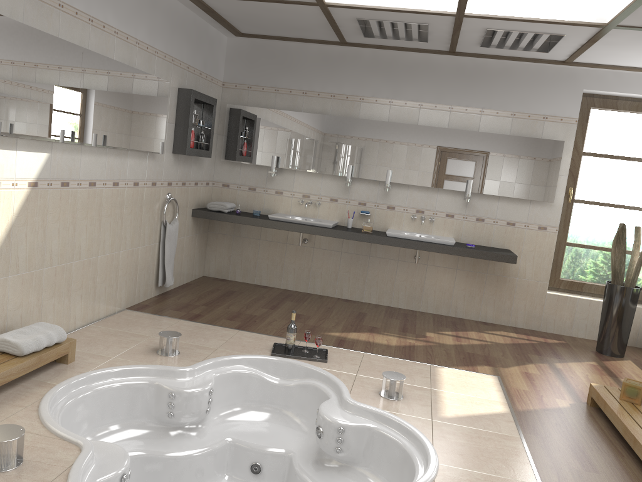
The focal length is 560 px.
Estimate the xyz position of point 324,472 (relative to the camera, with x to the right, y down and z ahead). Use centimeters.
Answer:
(2, 134, 322)

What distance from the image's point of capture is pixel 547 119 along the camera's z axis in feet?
17.8

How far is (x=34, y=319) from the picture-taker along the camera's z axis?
3493mm

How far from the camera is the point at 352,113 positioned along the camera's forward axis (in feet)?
18.9

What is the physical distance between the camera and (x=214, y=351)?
3864 millimetres

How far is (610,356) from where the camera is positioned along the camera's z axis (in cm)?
502

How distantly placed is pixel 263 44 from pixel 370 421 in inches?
165

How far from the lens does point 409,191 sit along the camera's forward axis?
5741 mm

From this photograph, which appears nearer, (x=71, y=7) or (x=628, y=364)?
(x=71, y=7)

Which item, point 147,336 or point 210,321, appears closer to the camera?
point 147,336

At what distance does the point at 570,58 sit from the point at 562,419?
10.5ft

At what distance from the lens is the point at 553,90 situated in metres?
5.39

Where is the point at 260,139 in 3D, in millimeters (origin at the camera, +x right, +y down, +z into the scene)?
(-641, -1079, 5888)

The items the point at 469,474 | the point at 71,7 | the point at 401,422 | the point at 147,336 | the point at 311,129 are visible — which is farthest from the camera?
the point at 311,129

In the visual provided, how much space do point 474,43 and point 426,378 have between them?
295 cm

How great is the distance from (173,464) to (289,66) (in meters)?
4.10

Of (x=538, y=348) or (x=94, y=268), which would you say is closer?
(x=94, y=268)

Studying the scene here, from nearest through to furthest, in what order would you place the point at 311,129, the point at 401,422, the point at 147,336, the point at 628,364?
1. the point at 401,422
2. the point at 147,336
3. the point at 628,364
4. the point at 311,129

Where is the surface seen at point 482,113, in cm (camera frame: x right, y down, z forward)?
(161, -127, 554)

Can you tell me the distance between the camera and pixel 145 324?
14.0 ft

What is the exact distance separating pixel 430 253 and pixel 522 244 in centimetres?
91

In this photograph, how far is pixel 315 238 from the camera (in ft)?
19.6

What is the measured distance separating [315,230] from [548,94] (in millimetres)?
2629
